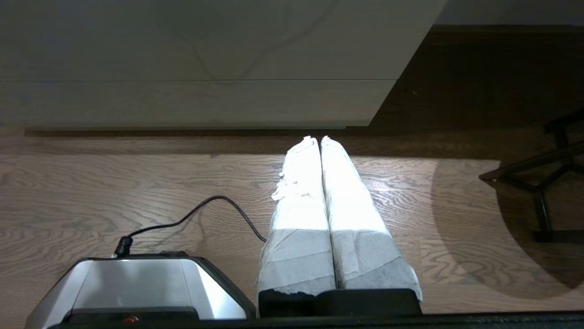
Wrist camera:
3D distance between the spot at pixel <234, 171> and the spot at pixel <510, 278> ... 82.9 centimetres
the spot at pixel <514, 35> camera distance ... 96.6 centimetres
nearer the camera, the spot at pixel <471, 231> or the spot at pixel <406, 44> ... The spot at pixel <406, 44>
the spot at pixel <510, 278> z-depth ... 79.6 centimetres
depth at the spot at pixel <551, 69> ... 94.4 centimetres
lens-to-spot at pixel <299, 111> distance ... 72.2 centimetres
